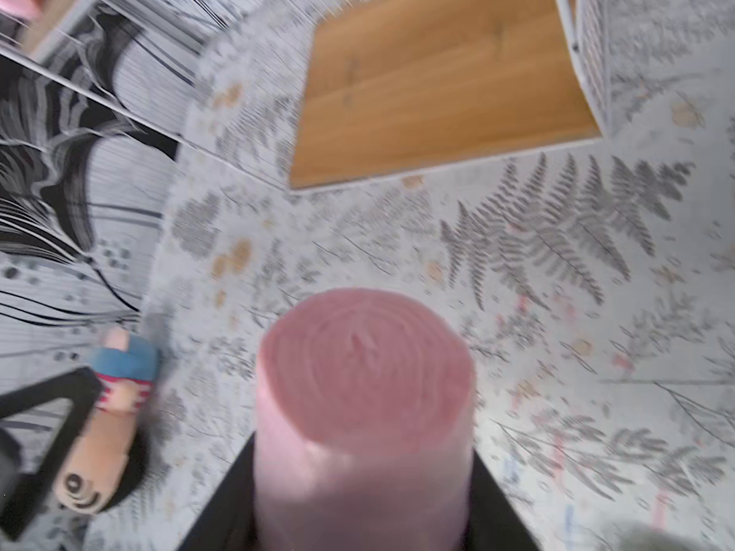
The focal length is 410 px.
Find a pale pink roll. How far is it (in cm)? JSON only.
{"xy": [362, 408], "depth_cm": 6.9}
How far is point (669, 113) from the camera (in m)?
0.243
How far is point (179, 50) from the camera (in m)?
0.721
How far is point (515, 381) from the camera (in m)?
0.258
